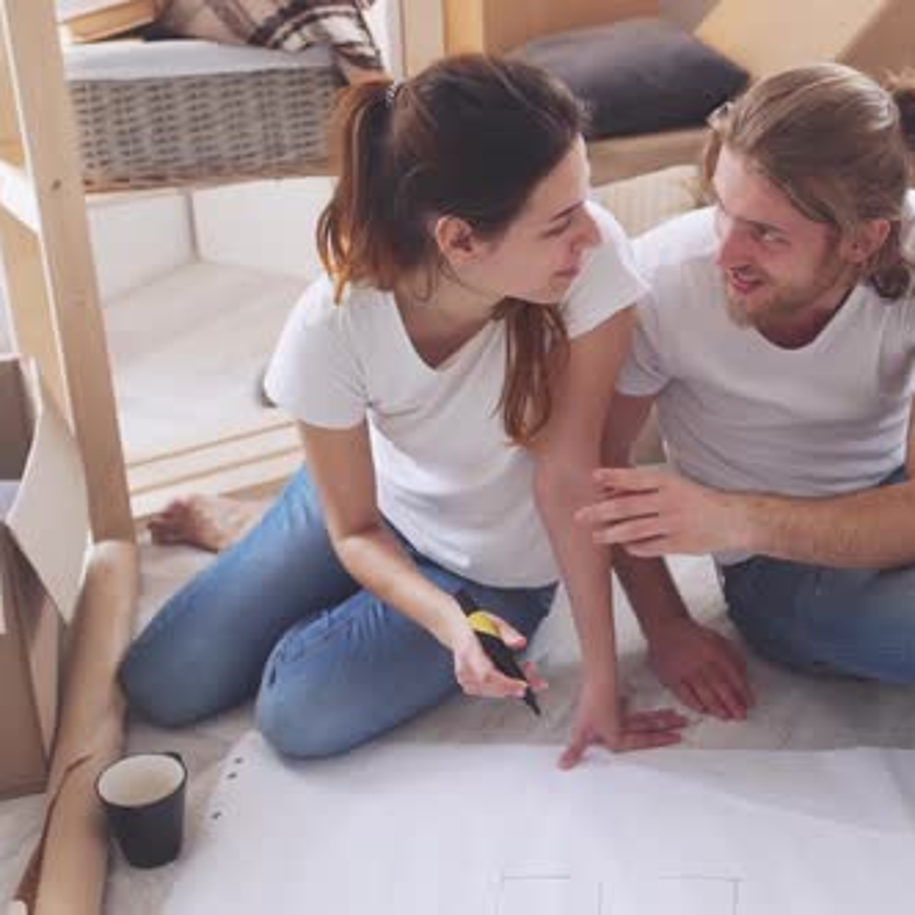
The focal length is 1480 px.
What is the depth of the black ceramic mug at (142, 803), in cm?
125.7
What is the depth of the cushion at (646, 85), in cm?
211.3
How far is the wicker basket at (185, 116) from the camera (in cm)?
178.4
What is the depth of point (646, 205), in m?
1.915
